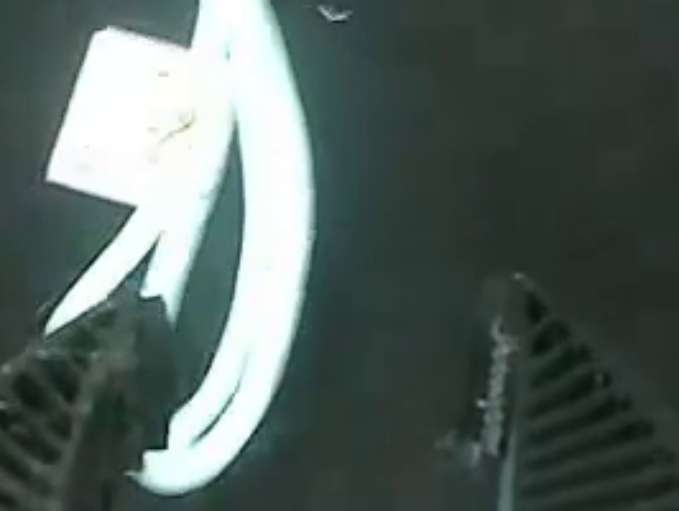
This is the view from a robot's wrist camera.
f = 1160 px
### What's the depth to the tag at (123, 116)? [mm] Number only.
212

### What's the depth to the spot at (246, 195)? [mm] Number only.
208

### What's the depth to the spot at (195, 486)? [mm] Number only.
219

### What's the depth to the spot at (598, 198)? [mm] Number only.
232

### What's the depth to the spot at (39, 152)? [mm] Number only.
211

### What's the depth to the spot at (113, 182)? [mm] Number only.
212

